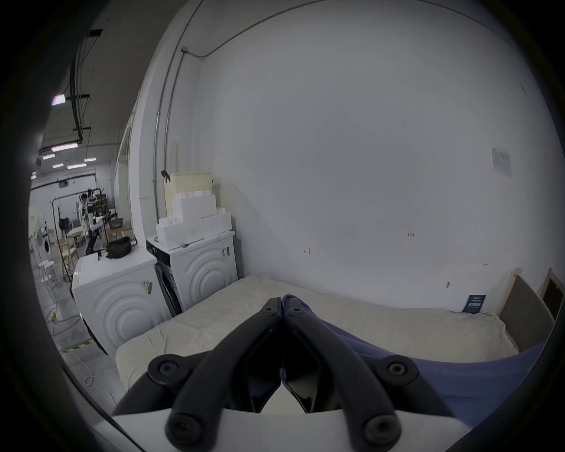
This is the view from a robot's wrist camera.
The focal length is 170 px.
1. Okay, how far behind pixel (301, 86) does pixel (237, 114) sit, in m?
0.326 metres.
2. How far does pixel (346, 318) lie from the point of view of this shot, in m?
0.781 metres.
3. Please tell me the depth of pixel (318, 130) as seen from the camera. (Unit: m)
0.905 metres.
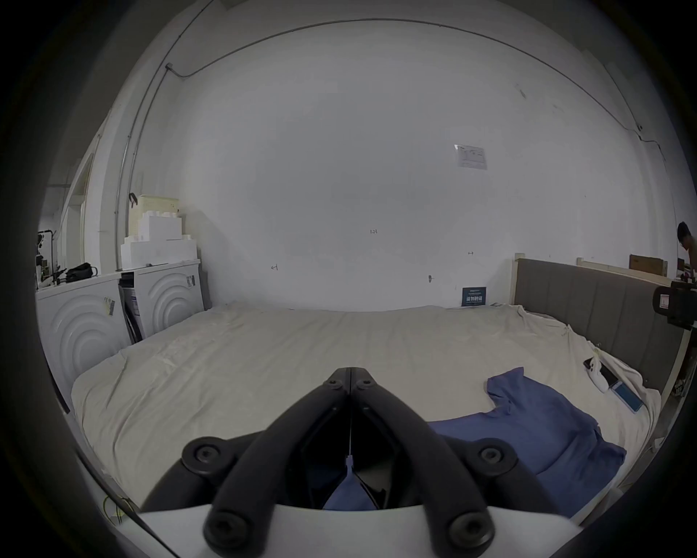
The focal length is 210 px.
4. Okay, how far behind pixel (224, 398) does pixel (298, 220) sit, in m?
0.805 metres.
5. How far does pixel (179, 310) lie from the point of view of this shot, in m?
1.019 metres.
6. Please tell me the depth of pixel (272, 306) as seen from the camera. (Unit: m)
1.278 metres.
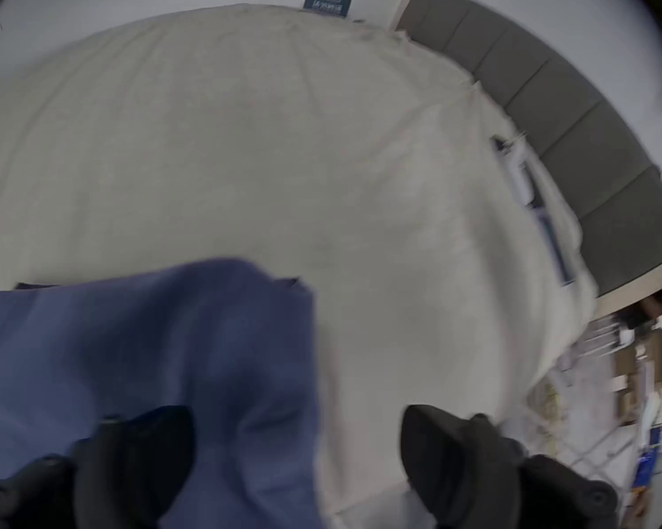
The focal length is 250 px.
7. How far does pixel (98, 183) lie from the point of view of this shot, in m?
0.132 metres.
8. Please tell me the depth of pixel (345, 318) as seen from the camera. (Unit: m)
0.163 metres.
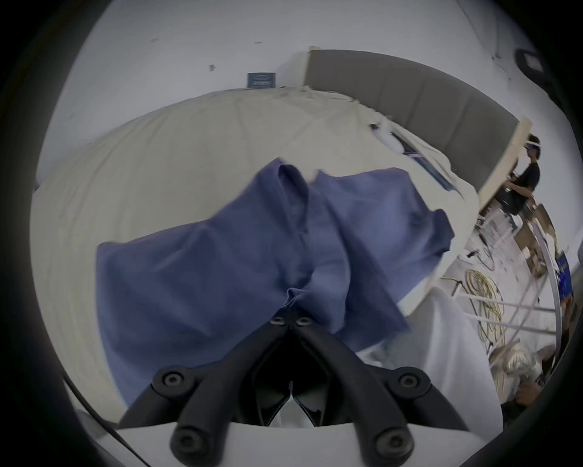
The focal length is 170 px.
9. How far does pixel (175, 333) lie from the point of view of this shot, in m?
0.106 metres.
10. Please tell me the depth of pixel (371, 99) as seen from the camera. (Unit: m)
0.497 metres.
